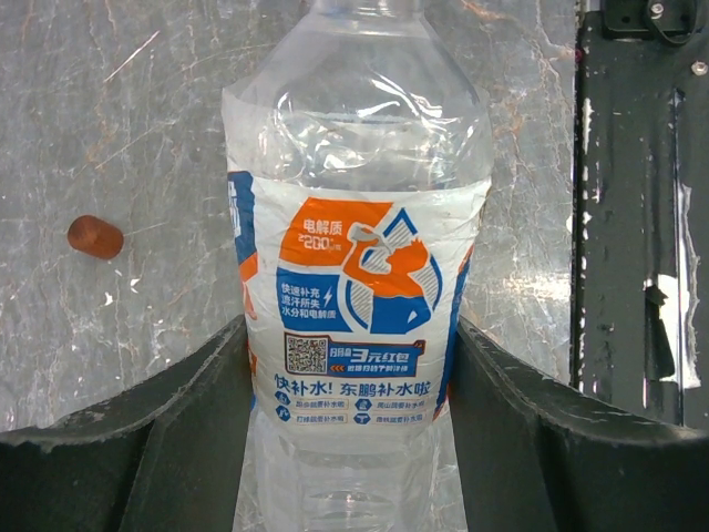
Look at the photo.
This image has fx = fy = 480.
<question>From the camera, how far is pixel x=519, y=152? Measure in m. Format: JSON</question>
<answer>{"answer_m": 0.354}</answer>
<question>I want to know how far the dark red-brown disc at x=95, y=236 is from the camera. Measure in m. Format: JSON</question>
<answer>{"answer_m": 0.368}</answer>
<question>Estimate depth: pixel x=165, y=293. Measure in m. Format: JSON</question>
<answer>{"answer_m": 0.377}</answer>
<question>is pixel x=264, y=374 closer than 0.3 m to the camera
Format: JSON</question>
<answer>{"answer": true}</answer>
